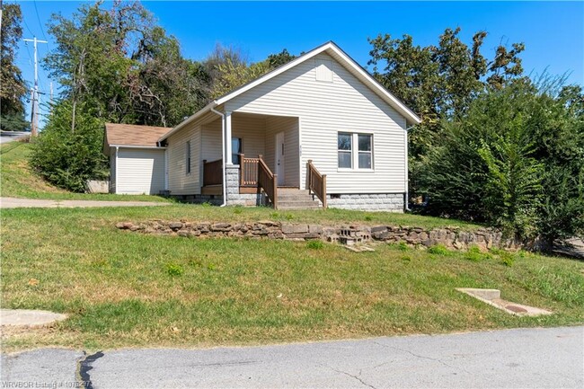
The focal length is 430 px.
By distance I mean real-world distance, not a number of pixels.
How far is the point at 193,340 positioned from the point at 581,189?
1353cm

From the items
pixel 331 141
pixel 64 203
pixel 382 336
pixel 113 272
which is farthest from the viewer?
pixel 331 141

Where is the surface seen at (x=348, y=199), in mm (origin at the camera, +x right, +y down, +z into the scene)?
(2145, 206, 16375)

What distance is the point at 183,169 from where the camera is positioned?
19.3 metres

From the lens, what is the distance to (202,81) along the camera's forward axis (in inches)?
1473

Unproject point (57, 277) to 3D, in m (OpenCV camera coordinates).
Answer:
(-3.26, 1.15, 5.95)

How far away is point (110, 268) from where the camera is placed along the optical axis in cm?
654

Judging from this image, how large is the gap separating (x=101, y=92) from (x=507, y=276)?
30771 millimetres

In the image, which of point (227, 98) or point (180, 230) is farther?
point (227, 98)

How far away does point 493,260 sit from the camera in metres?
10.2

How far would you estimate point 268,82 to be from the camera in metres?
15.0

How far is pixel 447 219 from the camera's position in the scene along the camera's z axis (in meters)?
14.7

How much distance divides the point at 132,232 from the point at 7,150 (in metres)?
23.9

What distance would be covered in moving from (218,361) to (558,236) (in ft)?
45.4

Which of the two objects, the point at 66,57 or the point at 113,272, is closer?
the point at 113,272

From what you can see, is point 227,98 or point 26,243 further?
point 227,98

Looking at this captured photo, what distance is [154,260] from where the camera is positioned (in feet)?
23.3

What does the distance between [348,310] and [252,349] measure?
6.29 feet

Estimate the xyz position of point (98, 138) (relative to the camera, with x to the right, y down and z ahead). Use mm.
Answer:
(-10776, -3100, 23859)

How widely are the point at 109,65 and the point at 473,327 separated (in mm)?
30855

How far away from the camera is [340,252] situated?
9.07 meters

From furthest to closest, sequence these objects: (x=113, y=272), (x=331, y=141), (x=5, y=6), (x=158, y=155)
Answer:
(x=5, y=6), (x=158, y=155), (x=331, y=141), (x=113, y=272)

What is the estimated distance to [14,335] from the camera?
169 inches
